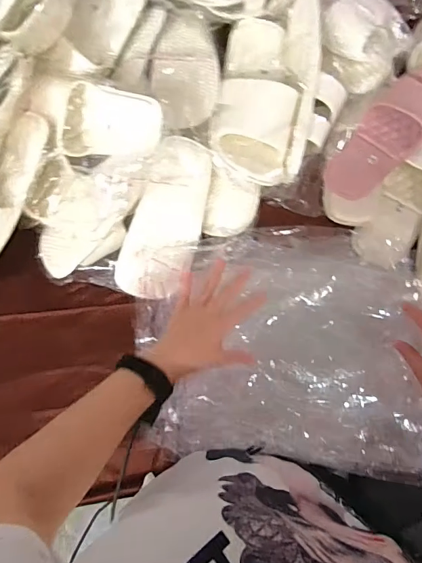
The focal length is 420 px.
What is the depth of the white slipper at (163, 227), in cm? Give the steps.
Opposite edges: (195, 141), (141, 299)
True span parallel to the image plane ≈ 23.7 cm
Span in pixels = √((195 − 141)² + (299 − 141)²) = 167 px
Distance from the camera = focal length × true span / span in pixels = 420 × 23.7 / 167 = 59.6 cm
